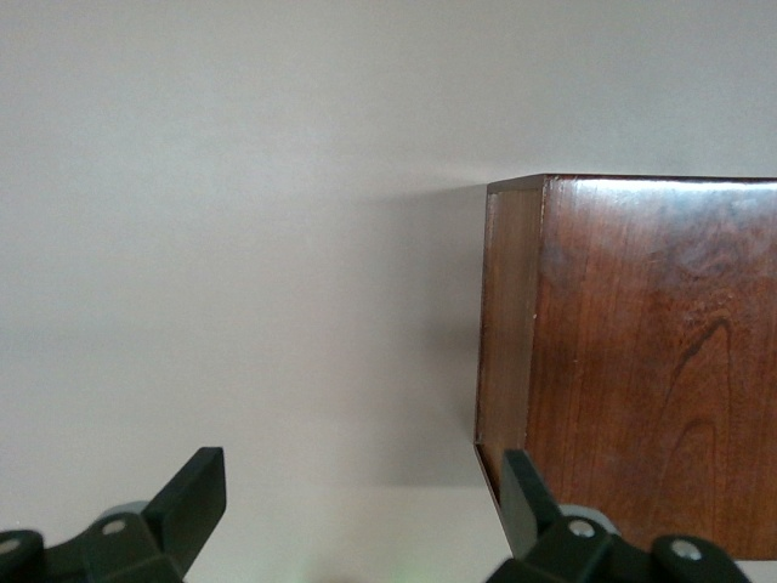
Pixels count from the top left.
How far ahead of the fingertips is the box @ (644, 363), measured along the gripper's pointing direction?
9.1 inches
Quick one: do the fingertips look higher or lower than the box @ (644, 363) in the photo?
lower
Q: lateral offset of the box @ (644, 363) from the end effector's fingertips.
8.8 inches to the right
